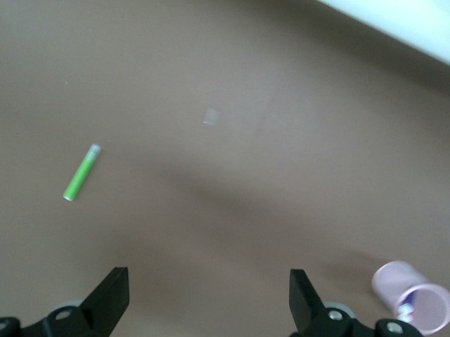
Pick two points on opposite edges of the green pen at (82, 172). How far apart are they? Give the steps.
Actual size ≈ 13.6 cm
Edges: (67, 199), (98, 145)
Size in the image = √((98 - 67)² + (199 - 145)²) = 62 px
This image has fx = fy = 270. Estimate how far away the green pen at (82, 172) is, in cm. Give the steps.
Depth = focal length × actual size / size in the image = 270 × 13.6 / 62 = 59.2 cm
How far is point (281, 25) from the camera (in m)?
0.501
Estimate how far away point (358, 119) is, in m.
0.516
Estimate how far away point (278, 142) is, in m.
0.533
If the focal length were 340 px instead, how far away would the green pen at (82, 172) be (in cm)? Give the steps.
Depth = focal length × actual size / size in the image = 340 × 13.6 / 62 = 74.6 cm
